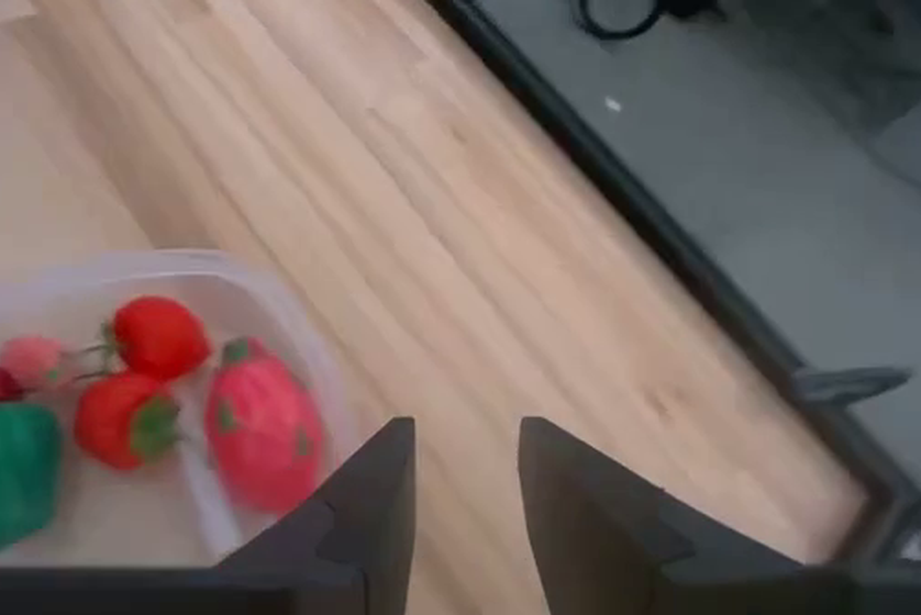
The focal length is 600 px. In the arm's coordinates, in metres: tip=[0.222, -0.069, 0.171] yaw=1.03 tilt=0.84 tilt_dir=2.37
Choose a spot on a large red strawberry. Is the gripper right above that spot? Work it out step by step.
Large red strawberry: pixel (263, 432)
Going straight down, the gripper lands at: (340, 547)
Gap right in the image ≈ -0.040 m
Gap up in the image ≈ 0.039 m
Image right, in the arm's axes = (cos(yaw), sin(yaw)) = (cos(1.03), sin(1.03)) = (0.515, 0.857)
Image up, in the arm's axes = (-sin(yaw), cos(yaw)) = (-0.857, 0.515)
Move = gap right × image right + gap up × image up = -0.040 × (0.515, 0.857) + 0.039 × (-0.857, 0.515) = (-0.054, -0.014) m
New position = tip + move = (0.222, -0.069) + (-0.054, -0.014) = (0.168, -0.083) m
Distance to move = √((-0.054)² + (-0.014)²) = 0.056 m
Lined up (within 0.02 m)? 0.056 ≥ 0.02, so no
